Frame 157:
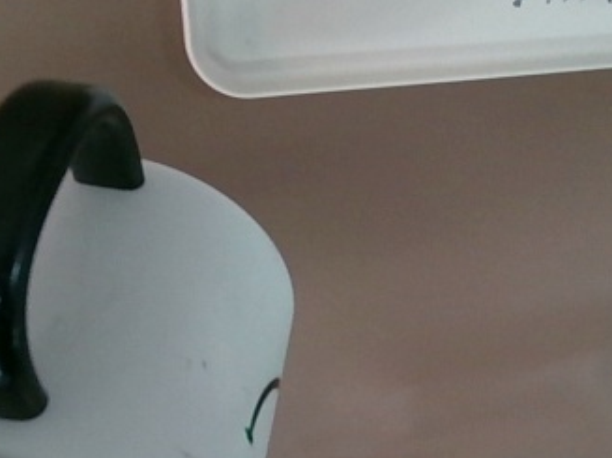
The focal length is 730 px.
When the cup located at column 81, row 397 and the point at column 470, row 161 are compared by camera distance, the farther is the point at column 470, row 161.
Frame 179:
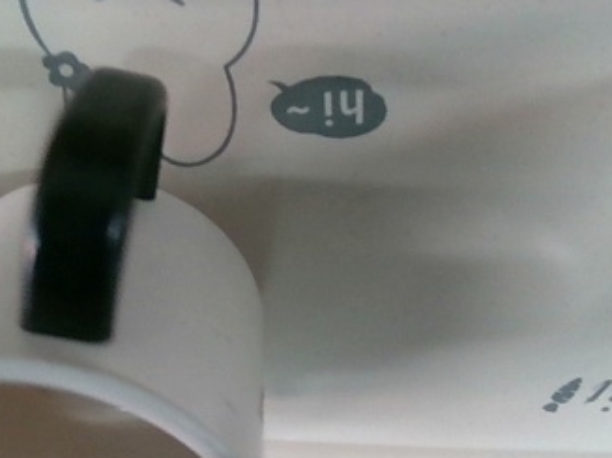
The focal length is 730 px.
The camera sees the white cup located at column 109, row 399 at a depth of 0.124 m.
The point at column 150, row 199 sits 0.180 m from the camera.
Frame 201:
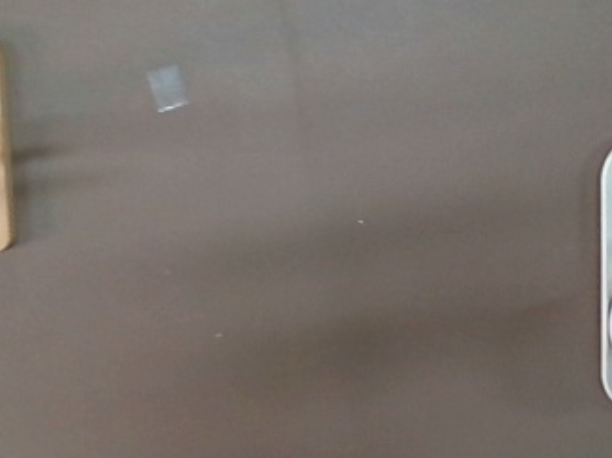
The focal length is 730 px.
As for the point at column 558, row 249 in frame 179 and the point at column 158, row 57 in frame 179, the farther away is the point at column 558, row 249 in frame 179.
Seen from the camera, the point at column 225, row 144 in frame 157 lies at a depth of 0.439 m.
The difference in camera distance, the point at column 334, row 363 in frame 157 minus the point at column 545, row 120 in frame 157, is 0.074 m.
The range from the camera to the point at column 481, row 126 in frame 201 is 0.544 m.
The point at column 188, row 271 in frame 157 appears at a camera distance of 0.160 m.
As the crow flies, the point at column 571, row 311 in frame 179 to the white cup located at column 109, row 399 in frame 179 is 0.151 m.
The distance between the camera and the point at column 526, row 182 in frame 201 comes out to 0.549 m.
